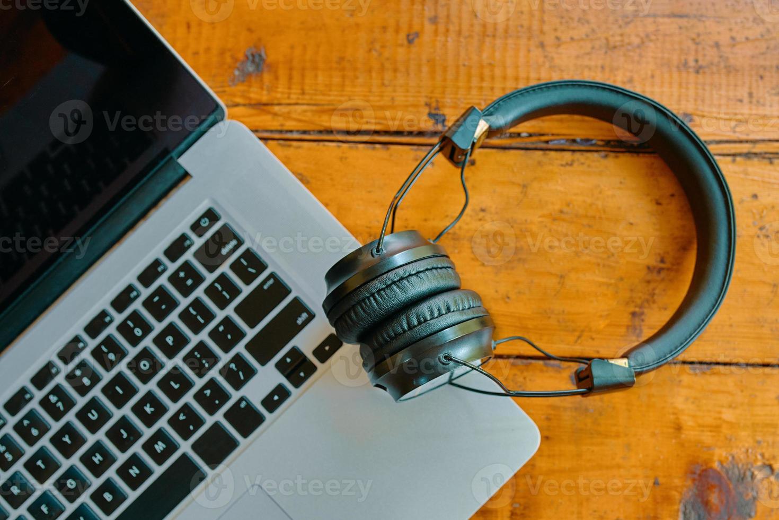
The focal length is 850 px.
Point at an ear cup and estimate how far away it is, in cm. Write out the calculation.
Position in the image: (391, 295)
Edge pixels: (333, 325), (453, 264)
Apparent span = √((453 - 333)² + (325 - 264)²) = 135 px
True span ≈ 6.5 cm
Distance from the camera = focal length × true span / apparent span = 850 × 6.5 / 135 = 40.9 cm
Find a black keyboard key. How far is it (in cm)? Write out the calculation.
Position in the image: (280, 331)
Edge pixels: (254, 356), (306, 306)
Apparent span = √((306 - 254)² + (356 - 306)²) = 72 px
True span ≈ 3.8 cm
Distance from the camera = focal length × true span / apparent span = 850 × 3.8 / 72 = 44.9 cm
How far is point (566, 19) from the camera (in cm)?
53.0
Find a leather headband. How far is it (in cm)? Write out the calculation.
Position in the image: (686, 171)
Edge pixels: (578, 80), (719, 305)
Apparent span = √((719 - 578)² + (305 - 80)²) = 266 px
True span ≈ 14.6 cm
Distance from the camera = focal length × true span / apparent span = 850 × 14.6 / 266 = 46.7 cm
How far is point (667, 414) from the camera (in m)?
0.506
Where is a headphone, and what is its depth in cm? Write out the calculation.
Position in the image: (457, 320)
Edge pixels: (338, 336), (718, 171)
Apparent span = √((718 - 338)² + (336 - 171)²) = 414 px
True span ≈ 20.8 cm
Distance from the camera = focal length × true span / apparent span = 850 × 20.8 / 414 = 42.7 cm
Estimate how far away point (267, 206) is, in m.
0.462
